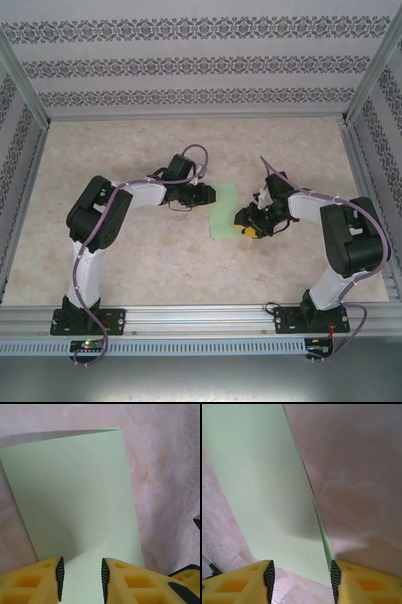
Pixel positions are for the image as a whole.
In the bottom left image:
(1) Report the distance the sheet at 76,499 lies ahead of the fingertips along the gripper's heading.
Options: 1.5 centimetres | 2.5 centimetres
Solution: 2.5 centimetres
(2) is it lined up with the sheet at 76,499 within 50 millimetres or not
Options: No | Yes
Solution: Yes
